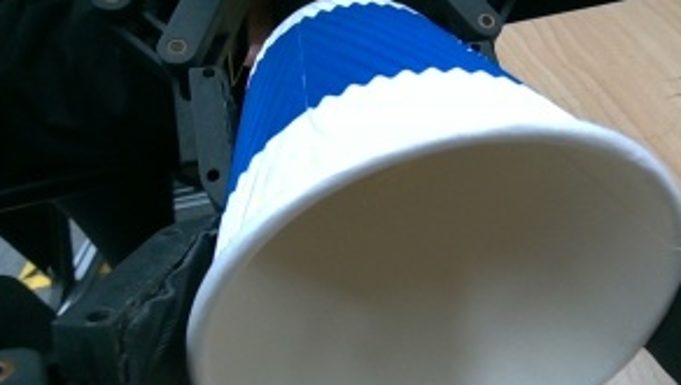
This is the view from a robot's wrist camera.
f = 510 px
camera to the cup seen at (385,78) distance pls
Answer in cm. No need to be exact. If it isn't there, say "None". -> 7 centimeters
